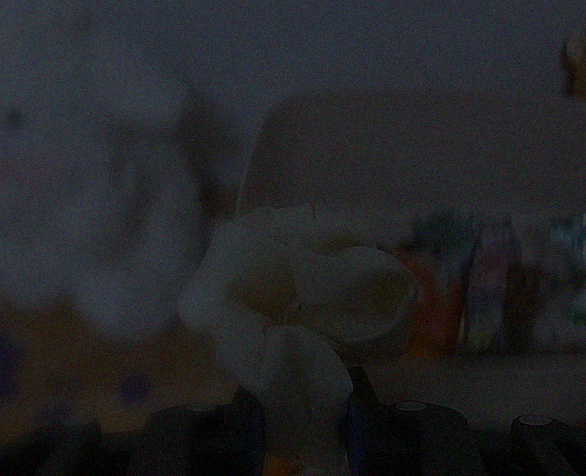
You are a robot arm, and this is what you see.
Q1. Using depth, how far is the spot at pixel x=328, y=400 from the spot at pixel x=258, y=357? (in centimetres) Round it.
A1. Straight line: 2cm.

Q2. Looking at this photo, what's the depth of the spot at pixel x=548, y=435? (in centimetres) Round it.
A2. Maybe 9cm.

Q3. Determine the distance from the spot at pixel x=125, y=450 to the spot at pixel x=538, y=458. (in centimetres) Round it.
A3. Roughly 7cm in a straight line.

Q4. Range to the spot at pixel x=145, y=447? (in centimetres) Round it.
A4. It's about 9cm away.

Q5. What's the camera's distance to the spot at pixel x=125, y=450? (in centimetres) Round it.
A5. Roughly 9cm from the viewpoint.

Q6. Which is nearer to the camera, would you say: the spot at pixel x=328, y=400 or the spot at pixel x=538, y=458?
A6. The spot at pixel x=538, y=458 is in front.

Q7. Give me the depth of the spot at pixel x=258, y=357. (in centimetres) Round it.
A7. Close to 12cm.

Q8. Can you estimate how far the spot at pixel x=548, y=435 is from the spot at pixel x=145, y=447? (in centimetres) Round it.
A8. Around 7cm.

